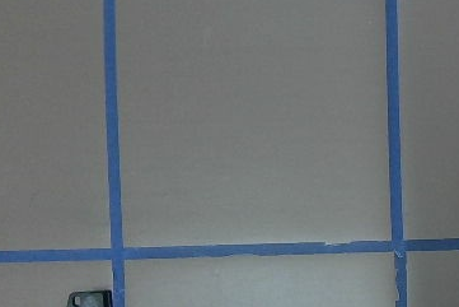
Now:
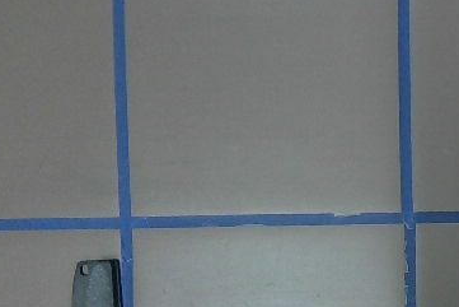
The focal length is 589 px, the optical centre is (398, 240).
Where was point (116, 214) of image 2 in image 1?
[108, 245]
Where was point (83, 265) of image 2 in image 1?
[75, 296]
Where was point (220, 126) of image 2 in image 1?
[211, 157]
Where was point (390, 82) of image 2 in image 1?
[380, 111]
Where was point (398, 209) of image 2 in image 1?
[388, 237]
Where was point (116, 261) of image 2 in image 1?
[108, 292]
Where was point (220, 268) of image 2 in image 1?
[212, 298]
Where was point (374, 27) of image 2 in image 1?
[363, 57]
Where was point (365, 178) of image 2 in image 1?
[355, 207]
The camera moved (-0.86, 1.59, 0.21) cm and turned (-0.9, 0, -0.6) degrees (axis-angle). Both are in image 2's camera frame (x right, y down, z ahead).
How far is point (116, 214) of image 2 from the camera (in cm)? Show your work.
Same point in image 1: (108, 245)
Lens distortion: small
With the camera's turn undone = (108, 245) rotated by (0.9, 0, 0.6) degrees = (108, 233)
Parallax in y = 233 - 214 = 19 px
Pixels from centre = 233 - 240 = -7 px
Depth = (focal length * move down - pixels from centre * move ahead) / parallax = (589 * 1.59 - (-7) * 0.21) / 19 = (936.51 - (-1.47)) / 19 = 937.98 / 19 = 49.4 cm
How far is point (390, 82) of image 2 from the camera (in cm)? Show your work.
Same point in image 1: (380, 111)
Lens distortion: small
With the camera's turn undone = (380, 111) rotated by (0.9, 0, 0.6) degrees = (381, 101)
Parallax in y = 101 - 82 = 19 px
Pixels from centre = 101 - 240 = -139 px
Depth = (focal length * move down - pixels from centre * move ahead) / parallax = (589 * 1.59 - (-139) * 0.21) / 19 = (936.51 - (-29.19)) / 19 = 965.7 / 19 = 50.8 cm
